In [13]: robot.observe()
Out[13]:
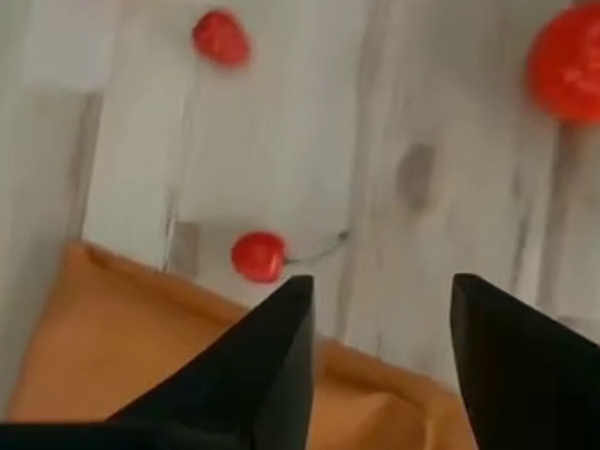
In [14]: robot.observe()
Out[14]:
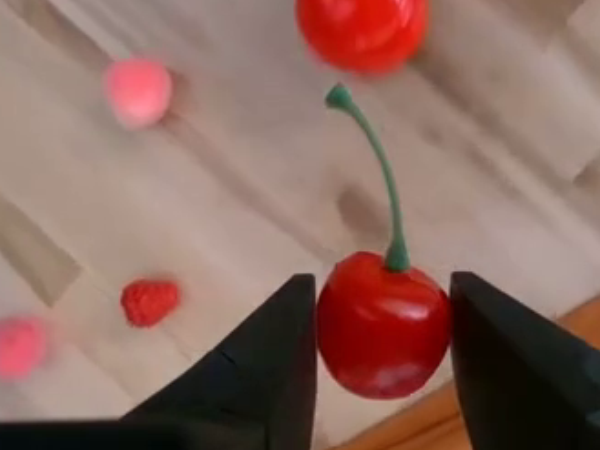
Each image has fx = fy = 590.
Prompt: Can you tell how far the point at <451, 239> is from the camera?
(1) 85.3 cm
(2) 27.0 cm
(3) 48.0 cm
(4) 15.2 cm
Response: (2) 27.0 cm

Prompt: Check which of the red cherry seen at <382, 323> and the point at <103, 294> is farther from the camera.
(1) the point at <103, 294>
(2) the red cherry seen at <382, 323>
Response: (1) the point at <103, 294>

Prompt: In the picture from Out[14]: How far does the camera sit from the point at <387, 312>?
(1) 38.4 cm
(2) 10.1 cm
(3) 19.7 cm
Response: (2) 10.1 cm

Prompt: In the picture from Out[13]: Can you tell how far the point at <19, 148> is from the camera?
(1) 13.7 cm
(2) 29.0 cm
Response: (2) 29.0 cm

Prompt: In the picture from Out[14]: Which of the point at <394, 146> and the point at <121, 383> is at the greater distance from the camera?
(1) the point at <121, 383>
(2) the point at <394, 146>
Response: (1) the point at <121, 383>

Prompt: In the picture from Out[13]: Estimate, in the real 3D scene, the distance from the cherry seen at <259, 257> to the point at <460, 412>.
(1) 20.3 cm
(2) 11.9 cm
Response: (2) 11.9 cm

